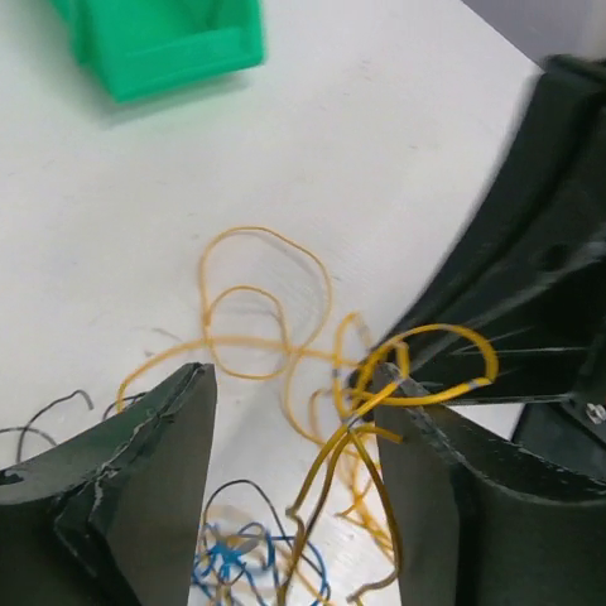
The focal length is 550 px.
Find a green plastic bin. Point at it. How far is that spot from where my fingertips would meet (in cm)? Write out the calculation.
Where the fingertips would meet: pixel (293, 375), depth ≈ 14.9 cm
Green plastic bin: pixel (155, 44), depth ≈ 35.0 cm
Forward = object depth - fingertip depth = 35.0 - 14.9 = 20.1 cm
Right of the fingertips ≈ -9.1 cm
Down from the fingertips ≈ -18.7 cm
Total distance = √(forward² + right² + down²) = √(20.1² + (-9.1)² + (-18.7)²) = 28.9 cm
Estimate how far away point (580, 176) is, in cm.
15.3
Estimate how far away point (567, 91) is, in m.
0.156
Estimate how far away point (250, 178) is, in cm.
39.5
